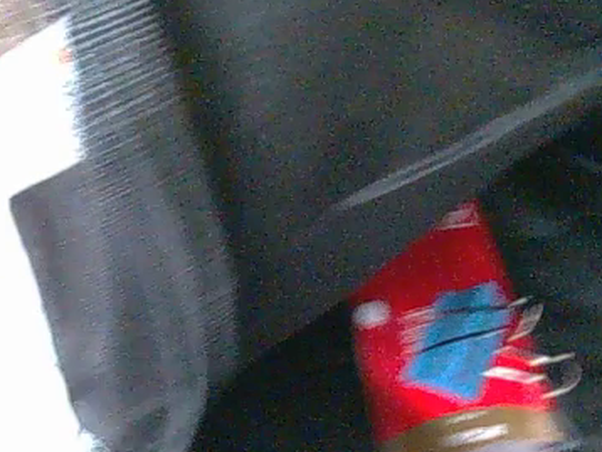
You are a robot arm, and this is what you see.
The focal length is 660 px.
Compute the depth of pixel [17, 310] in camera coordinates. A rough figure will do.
47 centimetres

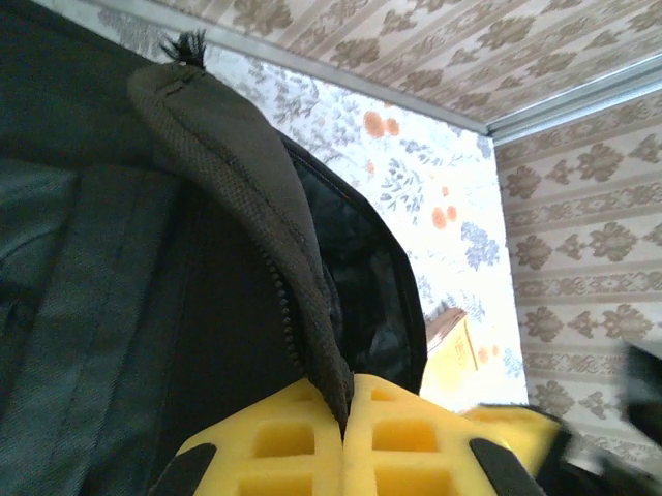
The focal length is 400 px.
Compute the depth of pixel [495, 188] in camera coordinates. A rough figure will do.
77 centimetres

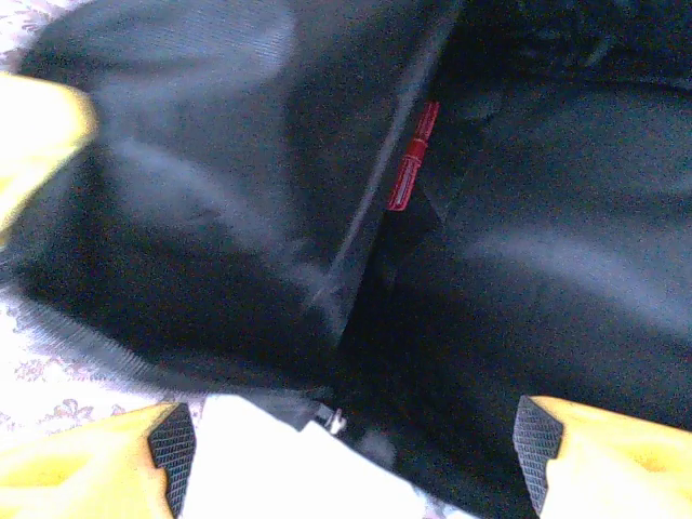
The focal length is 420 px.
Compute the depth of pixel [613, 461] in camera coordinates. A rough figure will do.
6 centimetres

